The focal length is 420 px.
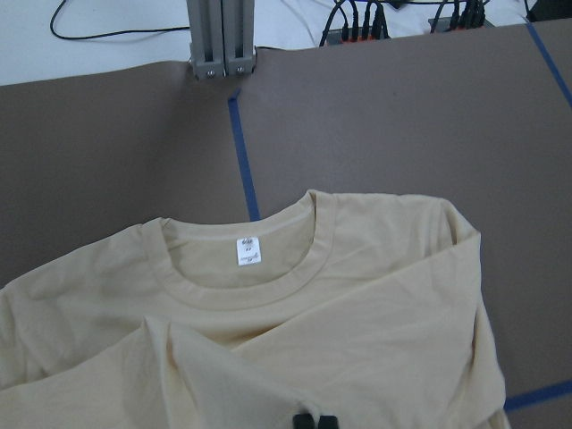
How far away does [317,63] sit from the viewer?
0.481m

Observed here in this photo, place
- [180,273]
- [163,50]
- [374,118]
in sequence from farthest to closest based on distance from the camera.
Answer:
[163,50], [374,118], [180,273]

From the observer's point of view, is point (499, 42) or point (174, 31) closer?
point (499, 42)

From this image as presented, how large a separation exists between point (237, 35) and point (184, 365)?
0.313 meters

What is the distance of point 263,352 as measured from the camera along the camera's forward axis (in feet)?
1.156

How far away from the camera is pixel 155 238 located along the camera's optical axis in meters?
0.380

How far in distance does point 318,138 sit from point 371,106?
0.249 feet

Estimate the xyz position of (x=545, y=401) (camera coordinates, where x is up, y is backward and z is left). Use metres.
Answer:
(-0.160, -0.357, -0.224)

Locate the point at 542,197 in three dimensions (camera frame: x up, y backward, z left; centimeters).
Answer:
(2.0, -43.6, -26.9)

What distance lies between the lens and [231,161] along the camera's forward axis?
1.387 ft

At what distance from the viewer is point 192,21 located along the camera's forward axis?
38.3 cm

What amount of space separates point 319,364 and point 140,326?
0.492 ft

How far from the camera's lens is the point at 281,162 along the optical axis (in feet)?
1.401

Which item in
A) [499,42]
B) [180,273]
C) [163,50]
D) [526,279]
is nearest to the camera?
[180,273]

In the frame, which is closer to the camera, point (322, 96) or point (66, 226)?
point (66, 226)

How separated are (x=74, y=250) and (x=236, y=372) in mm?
206

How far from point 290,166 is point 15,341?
287 mm

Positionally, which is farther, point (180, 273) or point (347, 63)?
point (347, 63)

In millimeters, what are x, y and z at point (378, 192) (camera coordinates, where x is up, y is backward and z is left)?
(25, -423, -94)

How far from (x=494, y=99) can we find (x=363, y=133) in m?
0.169

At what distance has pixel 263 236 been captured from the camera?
39.4 cm

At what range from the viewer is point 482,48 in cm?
51.3

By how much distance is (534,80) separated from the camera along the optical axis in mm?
500
